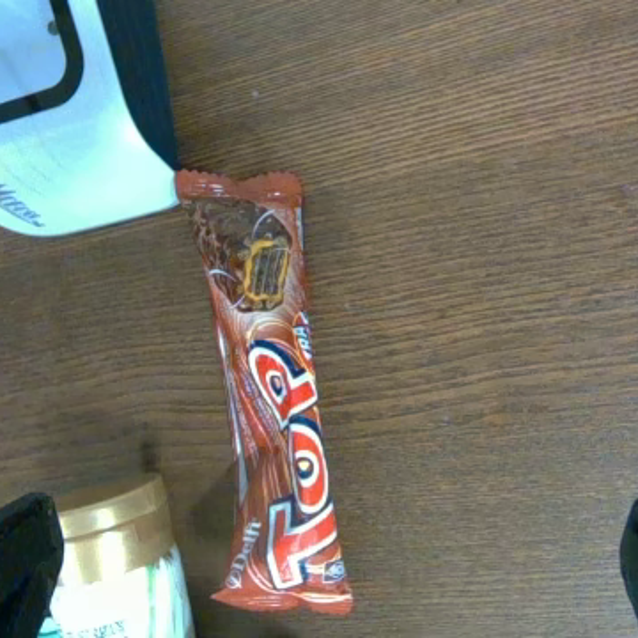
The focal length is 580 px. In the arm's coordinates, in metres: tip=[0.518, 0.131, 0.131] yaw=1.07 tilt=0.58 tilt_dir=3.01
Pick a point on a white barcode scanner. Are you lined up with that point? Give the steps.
White barcode scanner: at (27, 77)
Going straight down, the gripper lands at: (418, 442)
Gap right in the picture ≈ -0.133 m
Gap up in the picture ≈ 0.132 m
Picture right, in the arm's axes = (cos(yaw), sin(yaw)) = (cos(1.07), sin(1.07)) = (0.480, 0.877)
Picture up, in the arm's axes = (-sin(yaw), cos(yaw)) = (-0.877, 0.480)
Move = gap right * picture right + gap up * picture up = -0.133 * (0.480, 0.877) + 0.132 * (-0.877, 0.480) = (-0.180, -0.053) m
Target = tip + move = (0.518, 0.131) + (-0.180, -0.053) = (0.338, 0.078) m
Length of the move = sqrt((-0.180)^2 + (-0.053)^2) = 0.188 m
Lined up (within 0.02 m)? 0.188 >= 0.02, so no
